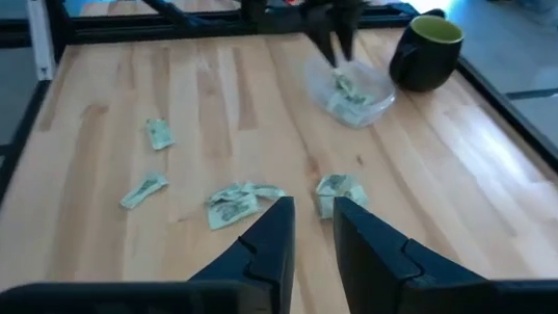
Q1. Work out whether the spot at pixel x=468, y=38 or the spot at pixel x=413, y=272 is the more distant one.
A1. The spot at pixel x=468, y=38 is further.

Q2. Would you say the spot at pixel x=269, y=212 sits under 17 centimeters away from the camera?
A2. yes

Q3. is the spot at pixel x=454, y=202 closer than 20 centimeters to the camera
A3. no

Q4. Which has the larger depth value, the spot at pixel x=275, y=115 or the spot at pixel x=109, y=55?
A4. The spot at pixel x=109, y=55 is further away.

Q5. The spot at pixel x=195, y=162 is how far from the camera?
A5. Maybe 45.8 centimeters.

